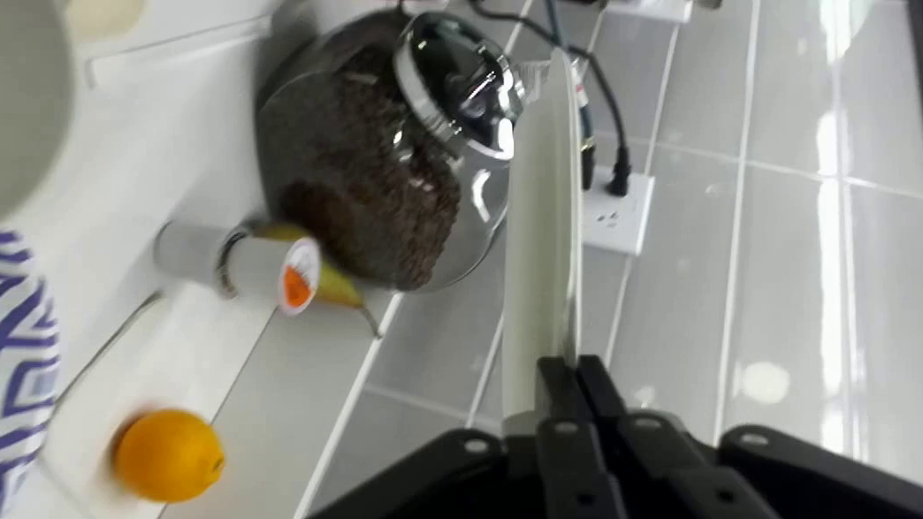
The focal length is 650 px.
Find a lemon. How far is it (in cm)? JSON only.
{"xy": [169, 461], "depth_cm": 42.9}
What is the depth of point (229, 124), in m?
0.457
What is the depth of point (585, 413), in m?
0.137
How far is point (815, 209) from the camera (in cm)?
70.9
